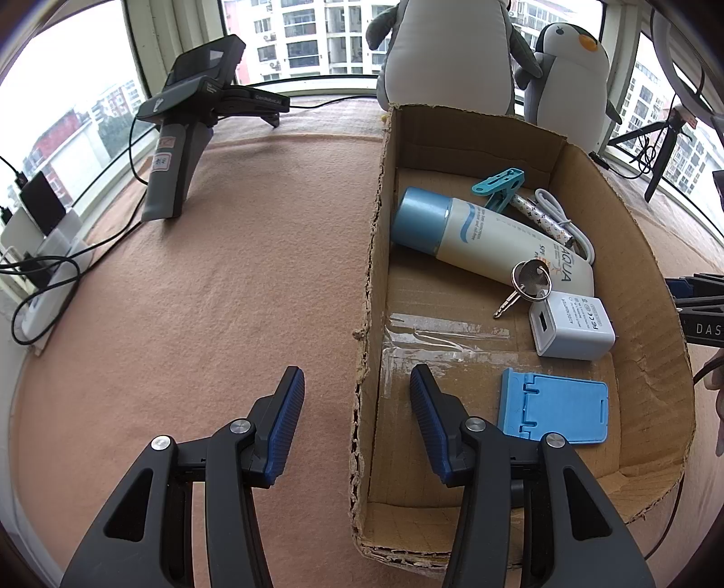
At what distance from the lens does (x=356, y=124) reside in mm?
291

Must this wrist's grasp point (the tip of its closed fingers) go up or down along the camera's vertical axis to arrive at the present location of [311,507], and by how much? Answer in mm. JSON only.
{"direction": "down", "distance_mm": 59}

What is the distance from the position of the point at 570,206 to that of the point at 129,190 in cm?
49.3

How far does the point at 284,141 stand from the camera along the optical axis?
10.49 inches

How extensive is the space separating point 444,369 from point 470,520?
0.296 ft

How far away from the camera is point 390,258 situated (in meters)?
0.169

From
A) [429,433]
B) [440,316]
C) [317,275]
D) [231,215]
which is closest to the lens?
[429,433]

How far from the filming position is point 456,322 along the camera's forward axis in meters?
0.144

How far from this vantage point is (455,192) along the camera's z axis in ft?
0.665

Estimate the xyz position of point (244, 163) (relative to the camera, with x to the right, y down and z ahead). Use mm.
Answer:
(-118, -144, 247)

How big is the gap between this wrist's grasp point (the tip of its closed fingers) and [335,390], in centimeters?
1.4

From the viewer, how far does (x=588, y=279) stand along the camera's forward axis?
13.6 cm

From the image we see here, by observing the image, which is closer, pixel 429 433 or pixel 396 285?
pixel 429 433

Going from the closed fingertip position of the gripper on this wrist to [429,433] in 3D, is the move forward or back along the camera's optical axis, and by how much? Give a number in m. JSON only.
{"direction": "back", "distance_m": 0.043}

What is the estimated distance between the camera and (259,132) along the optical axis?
0.295 meters

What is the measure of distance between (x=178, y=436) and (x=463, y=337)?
0.540 ft

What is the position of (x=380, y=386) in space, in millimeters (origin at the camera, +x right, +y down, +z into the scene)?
(11, 40, 126)

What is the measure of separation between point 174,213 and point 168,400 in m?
0.162

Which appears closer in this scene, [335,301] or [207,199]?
[335,301]

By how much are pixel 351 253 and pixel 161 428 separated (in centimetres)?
16.0

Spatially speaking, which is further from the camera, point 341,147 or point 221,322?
point 341,147

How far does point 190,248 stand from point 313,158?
14.1cm

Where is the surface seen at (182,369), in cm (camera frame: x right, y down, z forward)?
(-10.2, 4.0, 13.6)

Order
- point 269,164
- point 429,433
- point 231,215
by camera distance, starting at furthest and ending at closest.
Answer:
1. point 269,164
2. point 231,215
3. point 429,433

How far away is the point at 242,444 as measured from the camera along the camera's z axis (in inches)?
2.76

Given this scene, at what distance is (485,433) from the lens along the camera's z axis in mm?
70

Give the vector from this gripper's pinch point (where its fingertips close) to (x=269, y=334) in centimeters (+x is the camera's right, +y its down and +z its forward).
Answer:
(-4.8, -1.7, 1.7)
